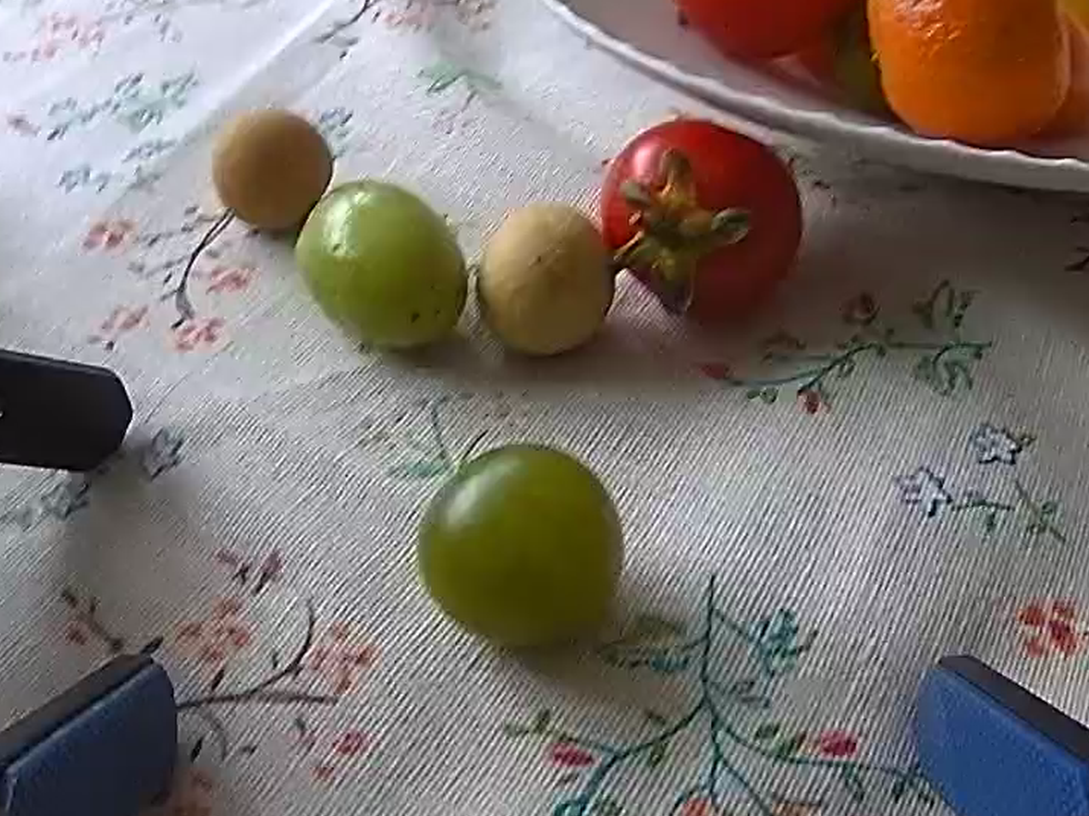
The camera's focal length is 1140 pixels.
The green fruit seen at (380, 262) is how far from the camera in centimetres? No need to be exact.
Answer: Around 19 cm
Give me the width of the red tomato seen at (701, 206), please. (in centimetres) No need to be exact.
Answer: Around 4 cm
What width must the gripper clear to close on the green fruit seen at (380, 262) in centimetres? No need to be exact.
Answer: Around 3 cm
